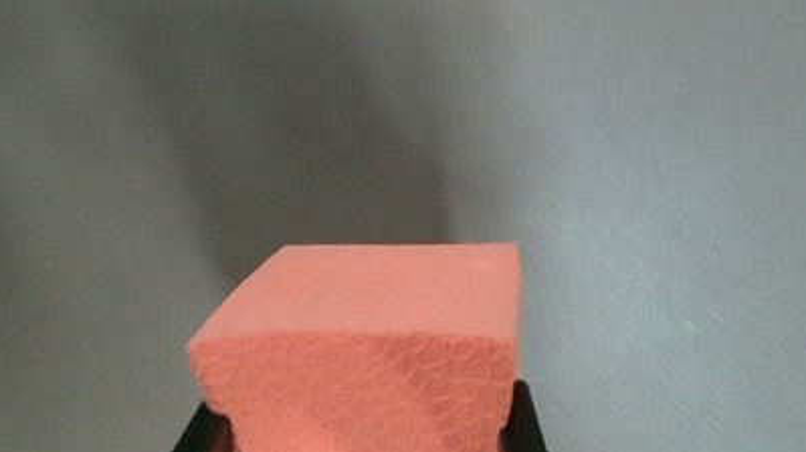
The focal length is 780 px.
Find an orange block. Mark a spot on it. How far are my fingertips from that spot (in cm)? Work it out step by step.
Where the fingertips would meet: pixel (369, 414), depth ≈ 16.4 cm
Orange block: pixel (360, 364), depth ≈ 13.5 cm
Forward = object depth − fingertip depth = 13.5 − 16.4 = -2.9 cm
Right of the fingertips ≈ 0.0 cm
Down from the fingertips ≈ -1.9 cm
Straight-line distance = √(forward² + right² + down²) = √((-2.9)² + 0.0² + (-1.9)²) = 3.5 cm
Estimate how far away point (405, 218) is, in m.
0.25
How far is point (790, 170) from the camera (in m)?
0.24
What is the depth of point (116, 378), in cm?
25.9
